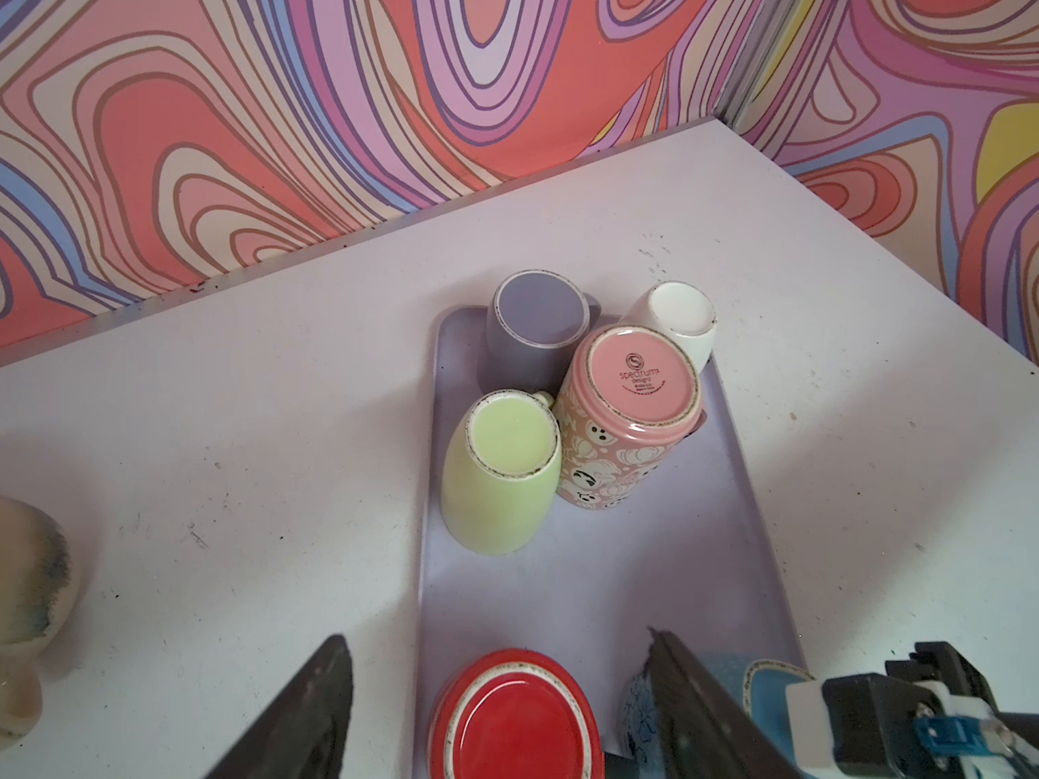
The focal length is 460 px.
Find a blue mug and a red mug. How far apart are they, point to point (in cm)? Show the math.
Blue mug: pixel (763, 689), depth ≈ 22.9 cm
Red mug: pixel (517, 737), depth ≈ 21.7 cm
Difference in the image plane ≈ 12.4 cm
Depth difference = 22.9 - 21.7 = 1.2 cm
Straight-line distance = √(difference in the image plane² + depth difference²) = √(12.4² + 1.2²) = 12.5 cm
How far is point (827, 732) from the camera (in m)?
0.181
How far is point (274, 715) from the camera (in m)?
0.071
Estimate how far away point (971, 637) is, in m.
0.353
